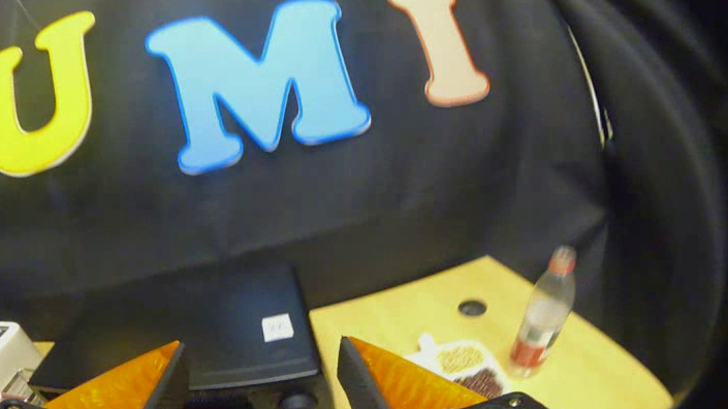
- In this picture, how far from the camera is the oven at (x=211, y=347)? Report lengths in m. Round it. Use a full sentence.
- The z-distance from the camera to the oven at (x=211, y=347) is 0.28 m.
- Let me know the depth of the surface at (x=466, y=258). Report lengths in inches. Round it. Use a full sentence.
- The surface at (x=466, y=258) has a depth from the camera of 28 in.
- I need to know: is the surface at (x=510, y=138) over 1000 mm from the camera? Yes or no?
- no
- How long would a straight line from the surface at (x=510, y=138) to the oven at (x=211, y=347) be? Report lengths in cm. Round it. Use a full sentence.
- Between the surface at (x=510, y=138) and the oven at (x=211, y=347), the distance is 70 cm.
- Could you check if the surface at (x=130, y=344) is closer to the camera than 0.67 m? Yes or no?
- yes
